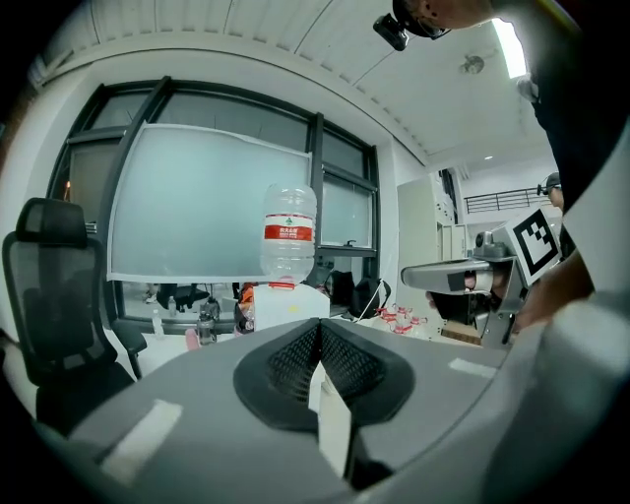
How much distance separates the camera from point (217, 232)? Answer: Approximately 96.0 centimetres.
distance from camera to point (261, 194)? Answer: Approximately 112.2 centimetres.
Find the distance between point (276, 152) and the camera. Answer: Approximately 116.6 centimetres.
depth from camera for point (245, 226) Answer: Approximately 107.0 centimetres.
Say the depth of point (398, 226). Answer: Approximately 151.1 centimetres.
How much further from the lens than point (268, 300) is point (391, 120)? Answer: Approximately 98.5 centimetres.
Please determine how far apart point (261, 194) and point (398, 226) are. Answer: Approximately 141.6 centimetres.
